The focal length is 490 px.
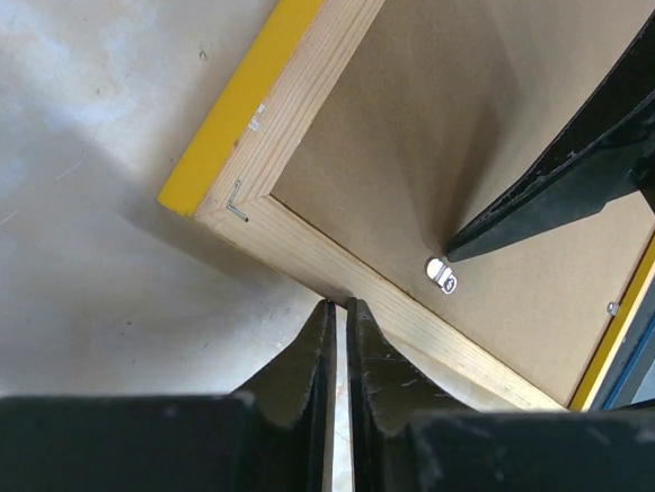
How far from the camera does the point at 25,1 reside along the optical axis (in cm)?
9.6

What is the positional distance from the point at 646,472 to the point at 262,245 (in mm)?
102

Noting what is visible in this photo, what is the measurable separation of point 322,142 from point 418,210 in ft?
0.164

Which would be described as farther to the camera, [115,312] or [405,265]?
[405,265]

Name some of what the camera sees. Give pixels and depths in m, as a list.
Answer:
- counter (1,147): 0.100 m
- brown backing panel (486,102): 0.177 m

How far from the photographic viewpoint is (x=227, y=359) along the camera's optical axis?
149mm

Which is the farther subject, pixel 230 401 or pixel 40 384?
pixel 40 384

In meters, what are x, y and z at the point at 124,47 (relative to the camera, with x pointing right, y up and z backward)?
(-0.045, 0.044, -0.108)

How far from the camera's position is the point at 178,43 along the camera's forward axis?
115 millimetres

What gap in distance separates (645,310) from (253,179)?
1.397 ft

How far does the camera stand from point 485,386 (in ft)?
0.730

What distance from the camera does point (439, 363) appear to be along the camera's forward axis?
0.196m

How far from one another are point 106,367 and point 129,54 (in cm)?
7.7

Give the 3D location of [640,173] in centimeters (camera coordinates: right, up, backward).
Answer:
(11.1, 2.6, -16.8)

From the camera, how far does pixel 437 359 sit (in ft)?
0.624

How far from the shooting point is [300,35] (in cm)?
11.6

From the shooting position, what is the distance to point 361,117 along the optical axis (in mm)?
143

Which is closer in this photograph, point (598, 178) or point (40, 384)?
point (40, 384)
